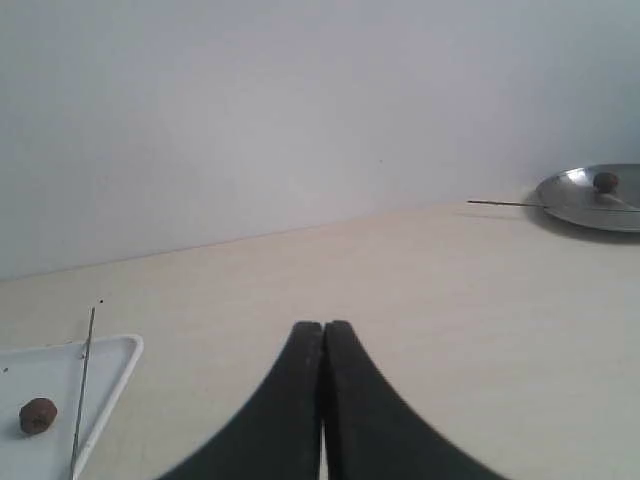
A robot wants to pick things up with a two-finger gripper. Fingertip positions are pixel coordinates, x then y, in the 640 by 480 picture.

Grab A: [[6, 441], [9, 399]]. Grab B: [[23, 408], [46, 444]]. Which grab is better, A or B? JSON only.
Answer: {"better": "B", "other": "misses"}

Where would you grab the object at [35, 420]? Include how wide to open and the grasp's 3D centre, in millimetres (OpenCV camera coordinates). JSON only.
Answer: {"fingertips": [[15, 440], [68, 405]], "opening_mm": 45, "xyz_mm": [-230, 168, 414]}

